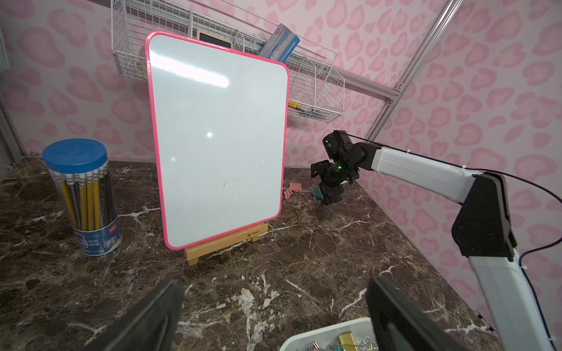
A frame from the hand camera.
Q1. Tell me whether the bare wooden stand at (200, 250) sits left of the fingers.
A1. Yes

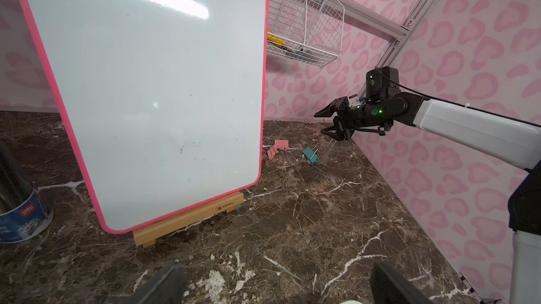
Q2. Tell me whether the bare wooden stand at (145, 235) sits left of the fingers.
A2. Yes

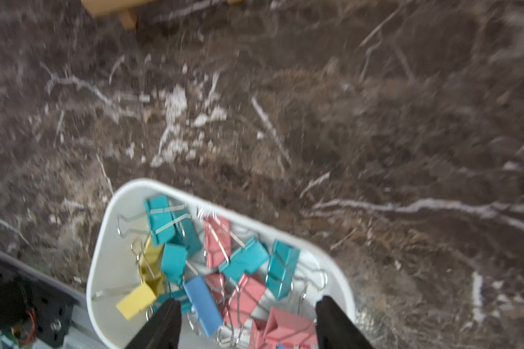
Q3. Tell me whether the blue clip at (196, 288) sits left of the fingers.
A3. Yes

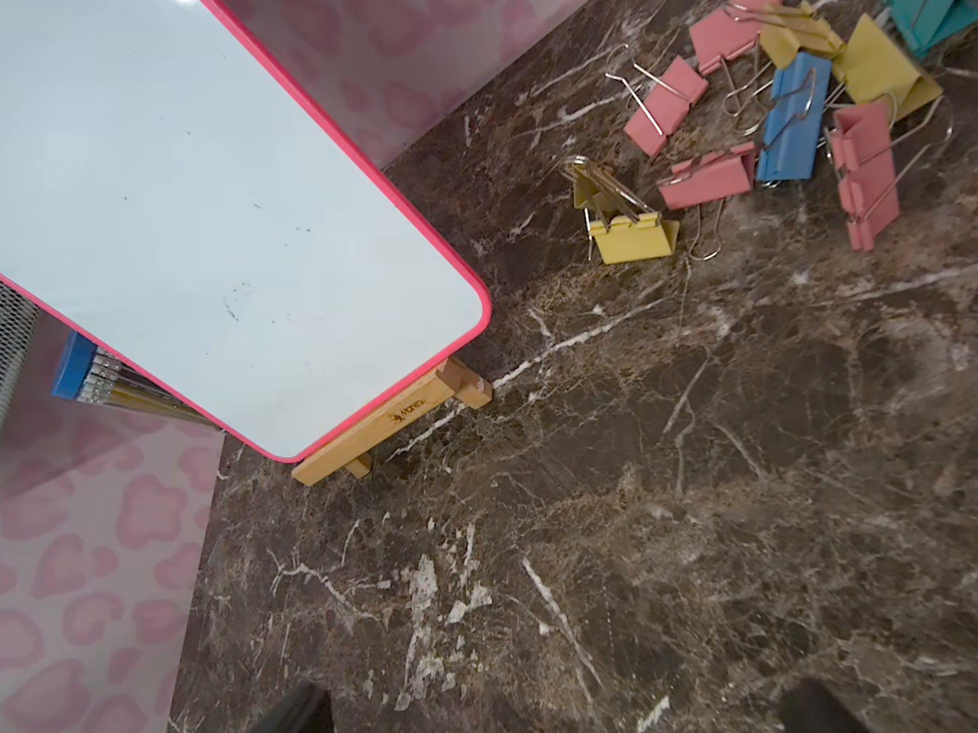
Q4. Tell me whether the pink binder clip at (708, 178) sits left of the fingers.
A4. No

